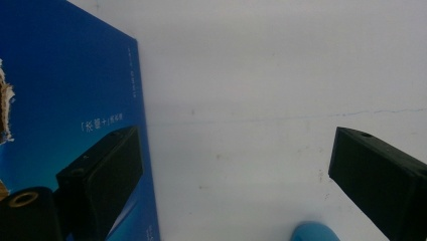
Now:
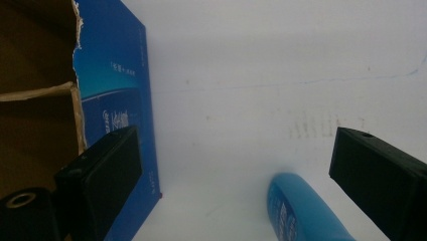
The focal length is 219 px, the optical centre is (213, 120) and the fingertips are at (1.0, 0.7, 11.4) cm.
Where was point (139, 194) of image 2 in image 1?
out of view
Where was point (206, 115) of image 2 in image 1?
[217, 153]
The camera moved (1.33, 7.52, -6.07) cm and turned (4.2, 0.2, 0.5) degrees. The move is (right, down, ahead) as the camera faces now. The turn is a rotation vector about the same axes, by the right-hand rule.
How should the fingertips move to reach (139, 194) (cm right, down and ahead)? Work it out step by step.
Same point in image 1: out of view, so can't triangulate
Estimated depth ~ 22.8 cm
Right of the camera = (x - centre x) * depth / focal length = (139 - 213) * 22.8 / 219 = -7.7 cm
Down from the camera = (y - centre y) * depth / focal length = (194 - 120) * 22.8 / 219 = 7.7 cm
From the fingertips = (right, down, depth) - fingertips = (-7.7, 7.7, 22.8) - (1.0, 0.7, 11.4) = (-8.7, 7.0, 11.4) cm
Would closing now pinch that exact spot? no
